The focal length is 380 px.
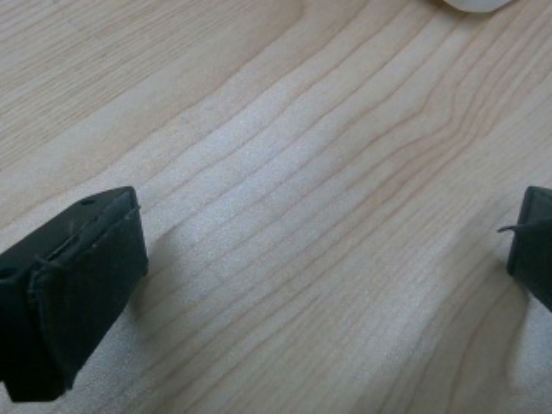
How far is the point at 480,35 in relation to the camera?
13.2 centimetres

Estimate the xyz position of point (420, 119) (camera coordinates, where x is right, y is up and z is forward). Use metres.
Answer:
(0.047, 0.028, 0.119)

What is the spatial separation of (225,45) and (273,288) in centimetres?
8.8

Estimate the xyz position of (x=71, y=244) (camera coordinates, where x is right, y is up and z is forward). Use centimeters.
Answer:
(-3.5, -0.6, 6.6)

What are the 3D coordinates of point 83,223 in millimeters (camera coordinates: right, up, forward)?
(-35, -3, 71)

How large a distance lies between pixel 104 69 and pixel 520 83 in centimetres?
14.3

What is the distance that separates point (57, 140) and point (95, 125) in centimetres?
1.2

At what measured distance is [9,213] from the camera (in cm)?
11.3

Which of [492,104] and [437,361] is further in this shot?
[492,104]

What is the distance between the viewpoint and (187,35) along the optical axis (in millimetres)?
137

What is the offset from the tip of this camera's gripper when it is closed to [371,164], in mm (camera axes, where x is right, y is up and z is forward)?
(13, 15, 3)

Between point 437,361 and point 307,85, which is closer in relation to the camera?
point 437,361

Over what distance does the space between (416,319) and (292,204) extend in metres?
0.046

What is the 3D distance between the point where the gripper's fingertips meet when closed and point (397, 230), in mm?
19

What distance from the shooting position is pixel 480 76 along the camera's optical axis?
0.408 feet

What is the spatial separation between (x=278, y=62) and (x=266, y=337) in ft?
0.296

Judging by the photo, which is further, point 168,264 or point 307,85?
point 307,85

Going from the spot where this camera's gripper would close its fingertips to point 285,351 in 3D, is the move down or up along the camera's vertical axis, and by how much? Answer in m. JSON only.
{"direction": "down", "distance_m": 0.034}

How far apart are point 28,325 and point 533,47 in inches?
6.52

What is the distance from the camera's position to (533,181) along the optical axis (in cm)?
10.9

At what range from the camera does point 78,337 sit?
0.216 ft

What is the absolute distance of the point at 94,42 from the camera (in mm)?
137

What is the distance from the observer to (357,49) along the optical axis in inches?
5.16

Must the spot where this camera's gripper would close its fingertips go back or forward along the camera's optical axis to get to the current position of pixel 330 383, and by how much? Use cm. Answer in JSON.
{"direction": "back", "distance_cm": 2.0}

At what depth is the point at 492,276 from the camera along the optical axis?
0.099 meters
